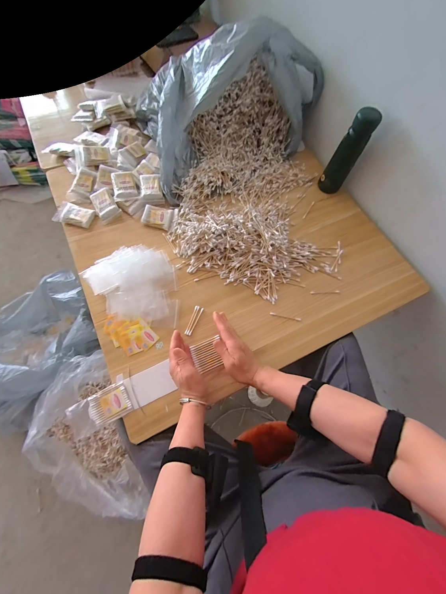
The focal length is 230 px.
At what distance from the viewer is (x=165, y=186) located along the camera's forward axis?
60.7 cm

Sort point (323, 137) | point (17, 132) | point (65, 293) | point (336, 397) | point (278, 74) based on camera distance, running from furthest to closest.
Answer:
point (17, 132) > point (65, 293) > point (323, 137) > point (278, 74) > point (336, 397)

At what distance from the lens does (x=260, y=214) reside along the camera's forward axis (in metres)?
0.605

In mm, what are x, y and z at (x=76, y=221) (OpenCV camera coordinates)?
(-371, -190, 575)

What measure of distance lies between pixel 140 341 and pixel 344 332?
0.449 metres

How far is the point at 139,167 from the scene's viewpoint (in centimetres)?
63.4

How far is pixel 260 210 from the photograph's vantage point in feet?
2.005

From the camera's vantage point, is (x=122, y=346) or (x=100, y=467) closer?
(x=122, y=346)

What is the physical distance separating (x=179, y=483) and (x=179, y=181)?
0.648 meters

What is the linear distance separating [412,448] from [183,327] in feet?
1.310

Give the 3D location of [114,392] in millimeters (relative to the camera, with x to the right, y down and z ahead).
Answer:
(-213, 189, 439)

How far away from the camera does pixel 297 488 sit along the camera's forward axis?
336mm

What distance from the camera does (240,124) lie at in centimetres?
69.8

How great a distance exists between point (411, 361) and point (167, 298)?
2.329ft

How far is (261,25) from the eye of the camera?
21.80 inches

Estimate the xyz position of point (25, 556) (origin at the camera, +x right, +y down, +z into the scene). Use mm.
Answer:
(-716, 946, 780)

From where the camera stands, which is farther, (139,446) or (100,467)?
(100,467)

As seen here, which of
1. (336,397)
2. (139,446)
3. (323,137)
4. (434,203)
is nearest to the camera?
(336,397)

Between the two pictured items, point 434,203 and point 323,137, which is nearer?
point 434,203

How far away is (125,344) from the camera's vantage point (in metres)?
0.473

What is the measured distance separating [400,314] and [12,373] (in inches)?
46.45

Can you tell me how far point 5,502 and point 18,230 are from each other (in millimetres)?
1332

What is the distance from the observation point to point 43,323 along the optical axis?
97.8 cm
